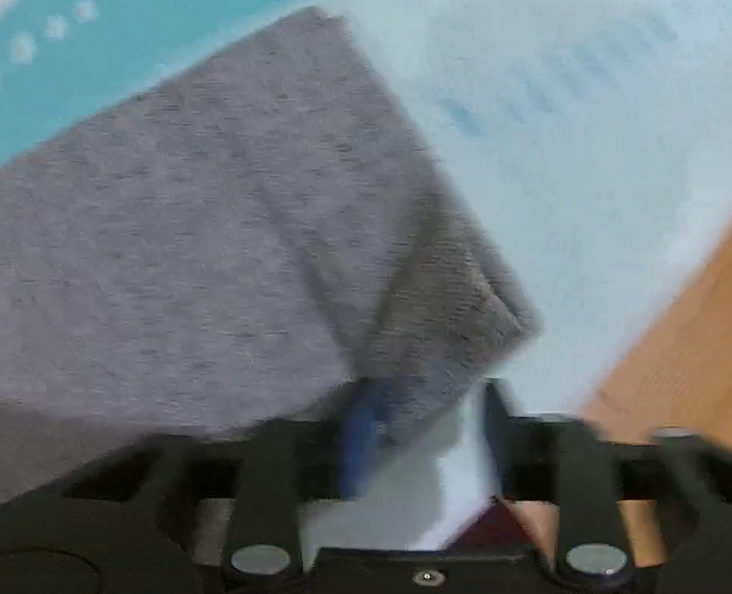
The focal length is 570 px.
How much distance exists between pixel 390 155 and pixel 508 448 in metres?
0.113

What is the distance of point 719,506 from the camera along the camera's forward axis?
2.39 inches

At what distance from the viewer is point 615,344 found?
181 mm

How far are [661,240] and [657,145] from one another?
4.2 centimetres

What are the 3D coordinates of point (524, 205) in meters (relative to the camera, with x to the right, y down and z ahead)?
(0.053, -0.031, 0.186)

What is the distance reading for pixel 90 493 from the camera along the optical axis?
0.255ft

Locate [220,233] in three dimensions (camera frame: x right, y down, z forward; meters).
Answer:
(-0.043, -0.018, 0.162)

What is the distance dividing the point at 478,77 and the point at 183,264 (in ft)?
0.403

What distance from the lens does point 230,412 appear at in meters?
0.152

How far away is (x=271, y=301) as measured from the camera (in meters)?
0.160

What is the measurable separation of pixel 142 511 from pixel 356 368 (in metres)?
0.096

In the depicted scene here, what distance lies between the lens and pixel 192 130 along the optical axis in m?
0.168

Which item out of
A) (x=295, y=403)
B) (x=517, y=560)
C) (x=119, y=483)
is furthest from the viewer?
(x=295, y=403)

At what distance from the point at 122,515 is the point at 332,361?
0.316 feet

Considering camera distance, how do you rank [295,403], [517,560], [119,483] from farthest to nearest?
[295,403] > [119,483] > [517,560]

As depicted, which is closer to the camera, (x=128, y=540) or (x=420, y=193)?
(x=128, y=540)

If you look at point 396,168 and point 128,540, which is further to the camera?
point 396,168

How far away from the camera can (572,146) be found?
0.194 metres

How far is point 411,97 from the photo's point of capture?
0.188 meters

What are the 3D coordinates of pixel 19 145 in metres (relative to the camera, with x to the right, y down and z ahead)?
(-0.119, -0.049, 0.161)

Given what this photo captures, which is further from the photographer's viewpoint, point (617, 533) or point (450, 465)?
point (450, 465)

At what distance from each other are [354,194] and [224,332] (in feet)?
0.186

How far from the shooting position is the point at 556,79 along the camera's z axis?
0.200 metres
